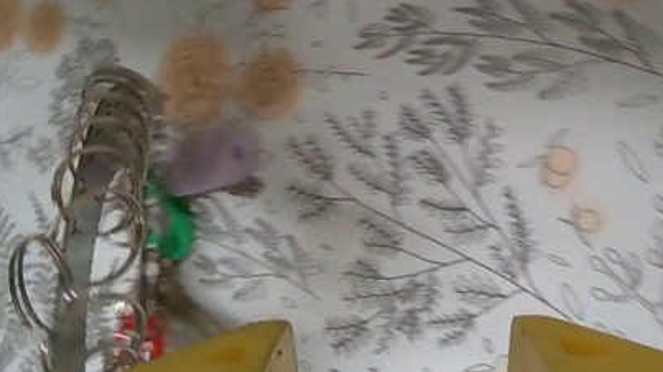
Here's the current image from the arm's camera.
Q: Distance from the end of the fingers to the red tag @ (153, 331), please. Give it in cm. Digits only.
A: 21.3
